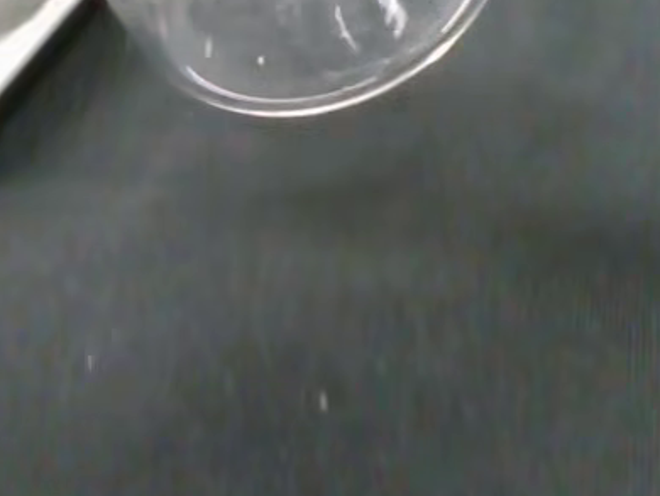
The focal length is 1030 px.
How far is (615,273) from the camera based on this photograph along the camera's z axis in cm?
13.2

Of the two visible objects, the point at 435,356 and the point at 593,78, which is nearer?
the point at 435,356

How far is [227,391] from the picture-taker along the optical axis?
0.422 ft

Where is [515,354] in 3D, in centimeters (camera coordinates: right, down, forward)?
(2.2, 1.3, 12.5)

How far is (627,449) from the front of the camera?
0.11 metres

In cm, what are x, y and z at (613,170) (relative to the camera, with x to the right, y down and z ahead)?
(4.0, -1.1, 14.6)

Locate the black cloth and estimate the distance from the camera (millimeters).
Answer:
[437, 380], 124 millimeters

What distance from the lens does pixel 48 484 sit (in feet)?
0.40

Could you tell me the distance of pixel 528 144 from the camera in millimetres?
153

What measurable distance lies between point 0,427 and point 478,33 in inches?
4.00

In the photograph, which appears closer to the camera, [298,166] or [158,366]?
[158,366]

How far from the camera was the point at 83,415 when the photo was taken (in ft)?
0.43

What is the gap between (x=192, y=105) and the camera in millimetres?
178

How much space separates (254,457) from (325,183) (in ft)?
0.16

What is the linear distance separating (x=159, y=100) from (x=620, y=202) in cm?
8.2

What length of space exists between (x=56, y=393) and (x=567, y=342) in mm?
64

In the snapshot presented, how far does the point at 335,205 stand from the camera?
15.2cm

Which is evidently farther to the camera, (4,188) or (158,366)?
(4,188)
